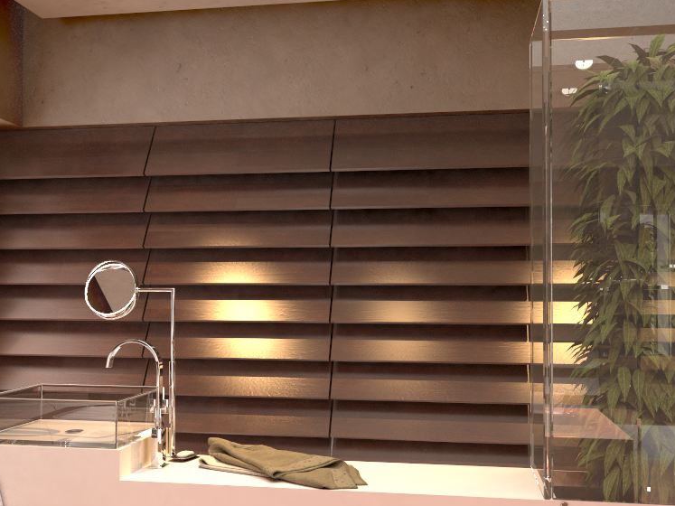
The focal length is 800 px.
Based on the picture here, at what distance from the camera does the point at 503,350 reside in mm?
3868

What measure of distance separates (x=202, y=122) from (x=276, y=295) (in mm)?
1009

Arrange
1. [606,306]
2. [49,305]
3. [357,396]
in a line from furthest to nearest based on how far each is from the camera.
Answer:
[49,305], [357,396], [606,306]

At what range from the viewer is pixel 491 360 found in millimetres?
3845

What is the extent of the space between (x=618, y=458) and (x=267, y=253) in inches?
99.0

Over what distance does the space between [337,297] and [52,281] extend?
1519 millimetres

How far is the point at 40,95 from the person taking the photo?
435cm

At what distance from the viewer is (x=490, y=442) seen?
3827mm

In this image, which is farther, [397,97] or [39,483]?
[397,97]

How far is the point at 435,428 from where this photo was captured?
3.89 metres

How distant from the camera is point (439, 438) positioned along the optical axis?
386 cm

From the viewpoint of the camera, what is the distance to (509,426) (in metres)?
3.85

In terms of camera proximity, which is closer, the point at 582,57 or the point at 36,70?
the point at 582,57

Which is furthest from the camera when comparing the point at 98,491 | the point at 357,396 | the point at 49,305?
the point at 49,305

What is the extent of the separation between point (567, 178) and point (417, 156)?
6.82 feet

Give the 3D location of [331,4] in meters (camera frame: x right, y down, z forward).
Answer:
(-0.03, -1.27, 4.13)

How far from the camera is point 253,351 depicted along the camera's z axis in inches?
159

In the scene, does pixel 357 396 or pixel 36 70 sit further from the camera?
pixel 36 70

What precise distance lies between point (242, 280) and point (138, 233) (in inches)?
24.6

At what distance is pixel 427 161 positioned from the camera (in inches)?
156

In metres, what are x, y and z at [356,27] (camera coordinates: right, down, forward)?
(0.10, -1.14, 4.10)

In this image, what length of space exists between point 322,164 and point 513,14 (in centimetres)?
119

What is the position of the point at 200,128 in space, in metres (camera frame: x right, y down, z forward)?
(-0.73, -0.66, 4.27)
